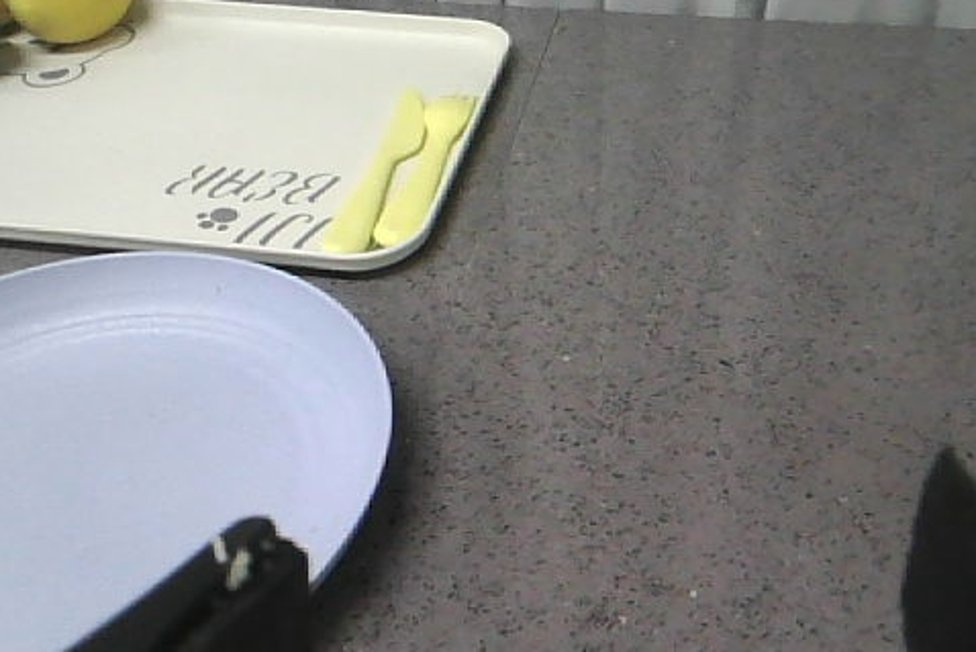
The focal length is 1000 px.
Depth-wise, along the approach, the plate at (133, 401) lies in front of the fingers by 0.26 m.
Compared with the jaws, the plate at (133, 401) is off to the left.
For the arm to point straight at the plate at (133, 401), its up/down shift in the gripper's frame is 0.10 m down.
